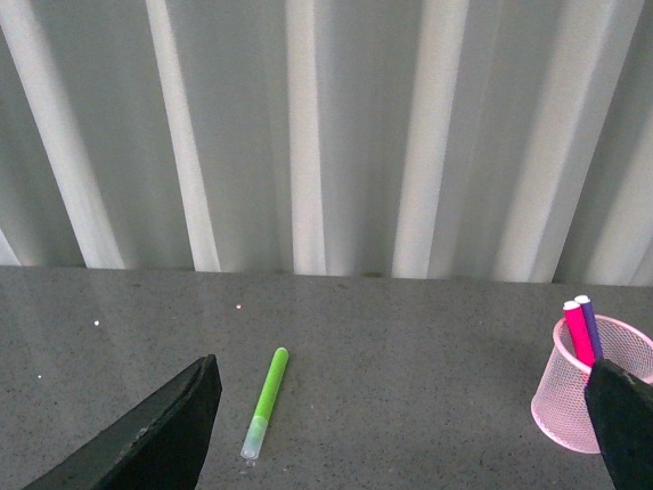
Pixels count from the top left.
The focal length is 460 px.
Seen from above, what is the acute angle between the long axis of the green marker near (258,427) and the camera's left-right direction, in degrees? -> 81 deg
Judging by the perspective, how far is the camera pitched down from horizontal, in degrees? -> 27 deg
